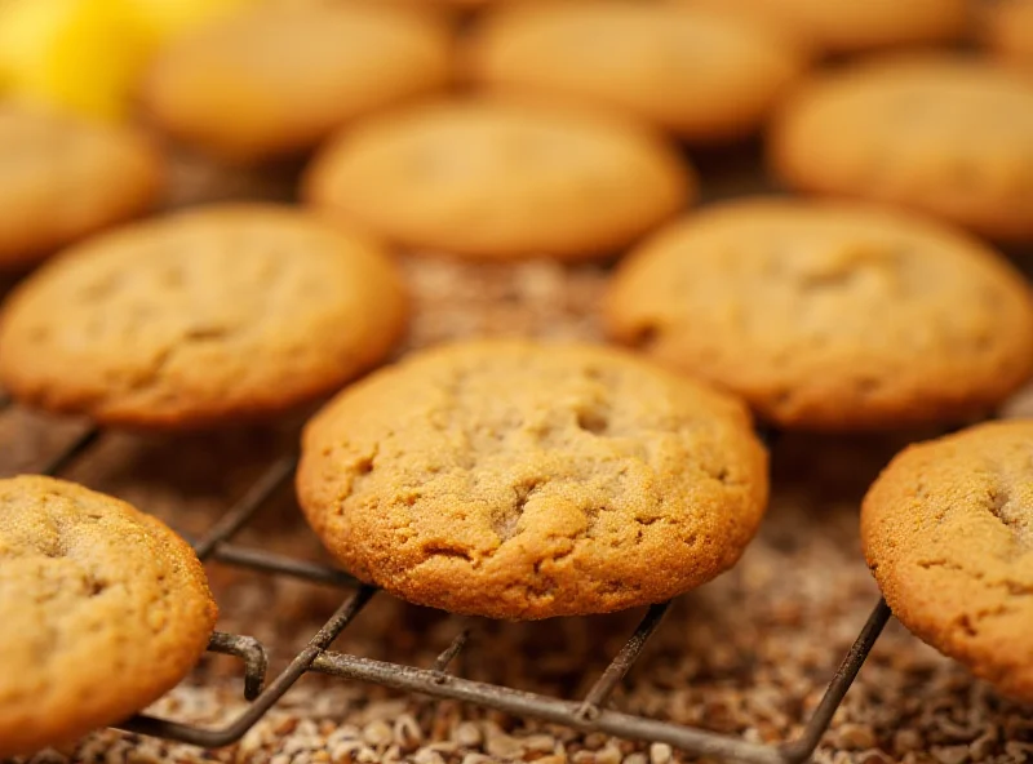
camera range to the cookie at (x=533, y=480) - 234 mm
camera-to-blurred cookie in background at (x=500, y=181) distance - 312 mm
range to the spot at pixel (x=71, y=320) - 273 mm
the spot at pixel (x=363, y=462) camera depth - 241 mm
